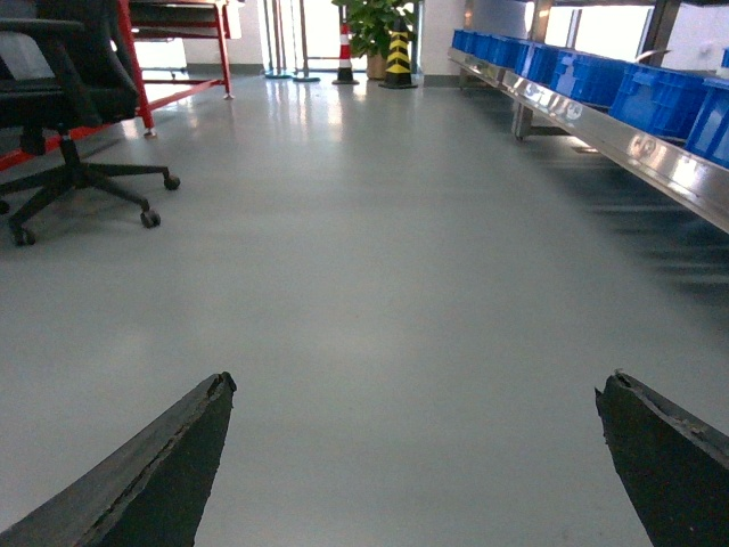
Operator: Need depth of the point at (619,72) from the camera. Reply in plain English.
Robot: That's 1.51 m.
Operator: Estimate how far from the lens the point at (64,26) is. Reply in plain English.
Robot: Its depth is about 1.24 m.
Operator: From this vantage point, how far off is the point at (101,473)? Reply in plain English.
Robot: Somewhere near 0.07 m.
